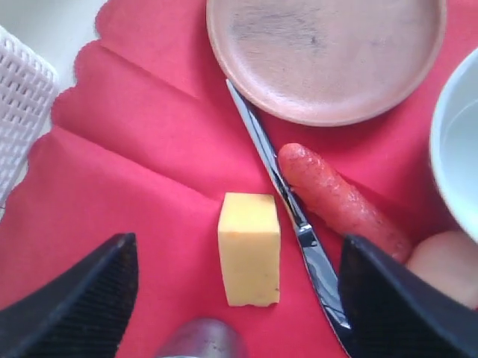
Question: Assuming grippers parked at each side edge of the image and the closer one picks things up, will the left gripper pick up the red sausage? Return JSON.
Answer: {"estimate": "no"}

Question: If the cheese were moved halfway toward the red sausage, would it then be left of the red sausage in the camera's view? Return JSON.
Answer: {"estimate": "yes"}

